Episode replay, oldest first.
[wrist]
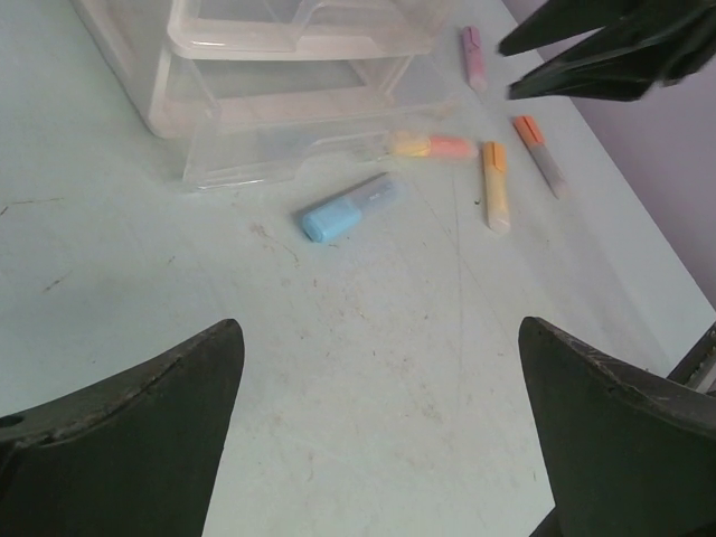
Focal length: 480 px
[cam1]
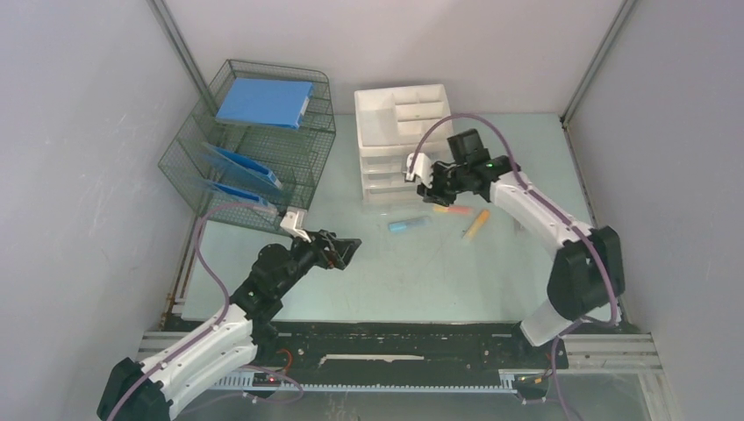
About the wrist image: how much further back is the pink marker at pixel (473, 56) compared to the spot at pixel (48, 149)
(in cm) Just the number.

31.5

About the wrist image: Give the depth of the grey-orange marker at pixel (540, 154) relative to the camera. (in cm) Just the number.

57.0

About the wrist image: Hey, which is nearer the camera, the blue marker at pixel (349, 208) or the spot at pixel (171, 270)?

spot at pixel (171, 270)

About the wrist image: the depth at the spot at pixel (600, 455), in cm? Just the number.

9.0

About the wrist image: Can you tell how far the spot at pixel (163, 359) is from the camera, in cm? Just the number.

10.9

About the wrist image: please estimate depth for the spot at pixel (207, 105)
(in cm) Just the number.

30.7

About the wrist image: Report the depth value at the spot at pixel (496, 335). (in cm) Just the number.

39.9

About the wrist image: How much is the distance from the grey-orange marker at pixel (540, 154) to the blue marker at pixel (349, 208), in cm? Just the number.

32.6

